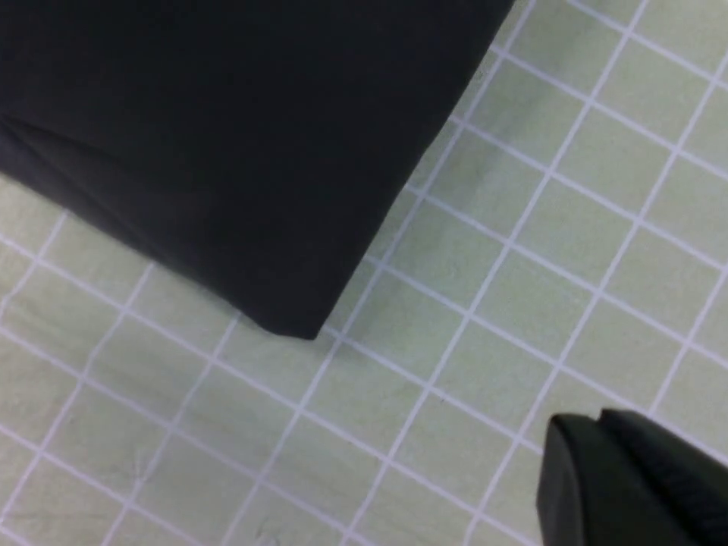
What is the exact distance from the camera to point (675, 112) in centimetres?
33.5

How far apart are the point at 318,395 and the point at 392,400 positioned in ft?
0.113

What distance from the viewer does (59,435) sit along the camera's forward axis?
0.317 meters

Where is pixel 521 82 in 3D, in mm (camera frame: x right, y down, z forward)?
(75, -91, 334)

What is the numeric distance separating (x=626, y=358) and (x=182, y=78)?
0.785ft

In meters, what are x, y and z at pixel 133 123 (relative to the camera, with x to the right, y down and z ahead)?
(-0.102, -0.066, 0.302)

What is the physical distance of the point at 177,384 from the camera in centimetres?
32.0

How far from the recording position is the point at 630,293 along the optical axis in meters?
0.328

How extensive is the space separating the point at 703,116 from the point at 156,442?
301mm

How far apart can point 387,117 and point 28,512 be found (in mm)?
245

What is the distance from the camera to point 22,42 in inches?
11.90

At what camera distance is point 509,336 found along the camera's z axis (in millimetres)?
325

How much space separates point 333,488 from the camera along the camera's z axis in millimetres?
318

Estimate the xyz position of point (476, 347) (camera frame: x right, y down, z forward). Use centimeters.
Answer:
(5.3, 3.5, 32.5)

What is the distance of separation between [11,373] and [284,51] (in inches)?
7.70

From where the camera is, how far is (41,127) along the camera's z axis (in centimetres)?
30.6

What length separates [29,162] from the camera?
31.9cm

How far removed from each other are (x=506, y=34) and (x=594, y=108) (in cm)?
5.5
